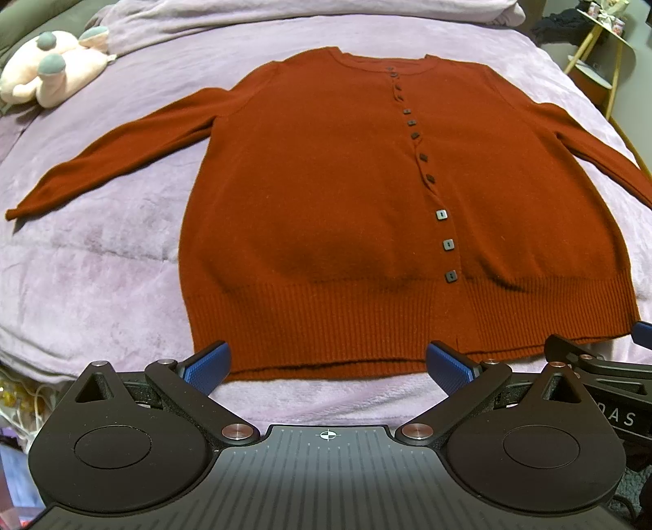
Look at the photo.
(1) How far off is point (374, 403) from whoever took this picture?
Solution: 21.2 cm
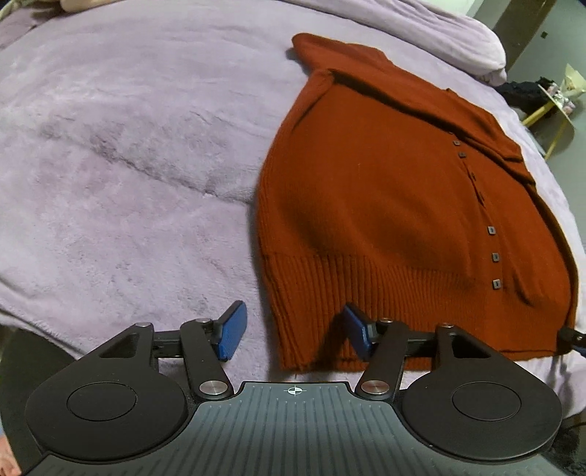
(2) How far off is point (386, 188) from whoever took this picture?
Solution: 21.5 cm
